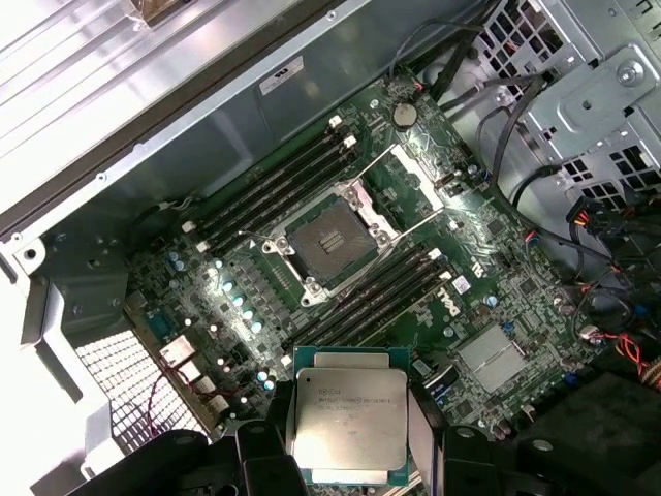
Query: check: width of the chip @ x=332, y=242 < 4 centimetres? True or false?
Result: False
